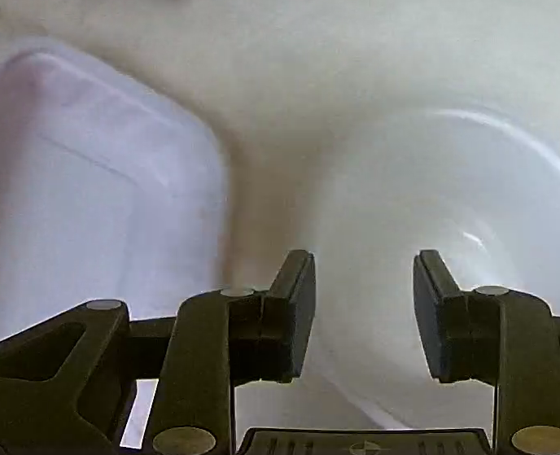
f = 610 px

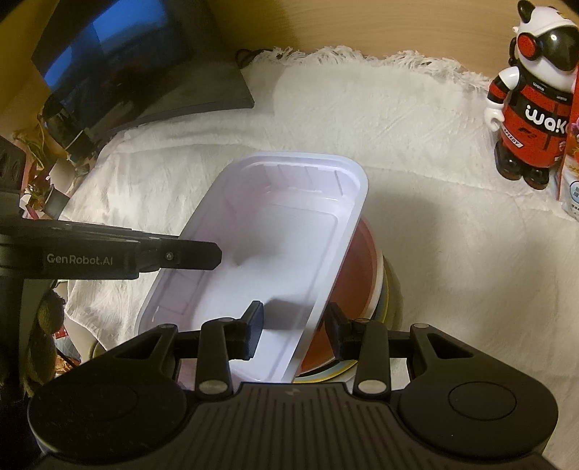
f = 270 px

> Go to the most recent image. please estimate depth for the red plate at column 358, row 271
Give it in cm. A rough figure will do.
17 centimeters
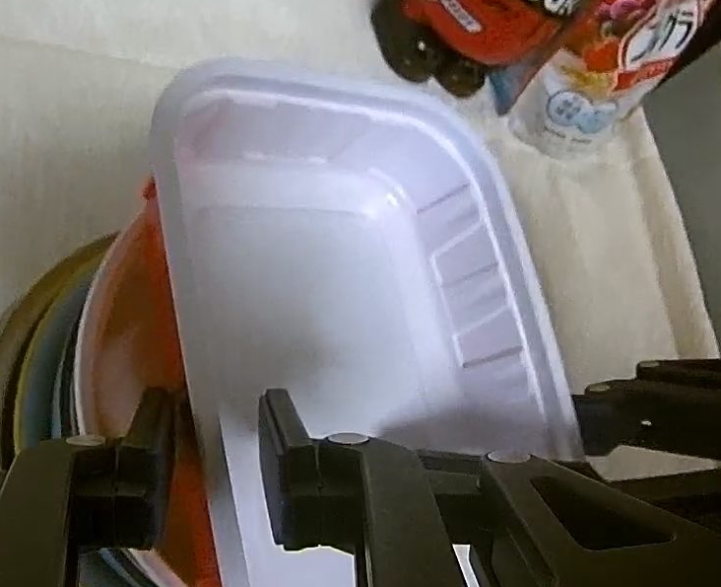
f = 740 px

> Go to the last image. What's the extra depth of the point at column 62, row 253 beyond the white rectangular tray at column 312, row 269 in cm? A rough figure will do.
10 centimeters
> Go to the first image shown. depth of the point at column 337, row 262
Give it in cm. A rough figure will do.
30 centimeters
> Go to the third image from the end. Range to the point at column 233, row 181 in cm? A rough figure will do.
29 centimeters
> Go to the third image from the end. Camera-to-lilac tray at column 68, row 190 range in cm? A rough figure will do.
25 centimeters
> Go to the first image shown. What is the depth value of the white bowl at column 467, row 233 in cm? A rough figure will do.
30 centimeters
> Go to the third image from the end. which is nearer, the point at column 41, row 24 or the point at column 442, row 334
the point at column 442, row 334
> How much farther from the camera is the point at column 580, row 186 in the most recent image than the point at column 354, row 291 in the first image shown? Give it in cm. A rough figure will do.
27 centimeters
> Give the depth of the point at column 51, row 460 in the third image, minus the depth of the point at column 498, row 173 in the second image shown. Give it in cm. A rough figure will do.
-19 centimeters
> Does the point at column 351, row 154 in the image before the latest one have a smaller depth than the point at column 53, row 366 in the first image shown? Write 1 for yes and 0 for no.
0
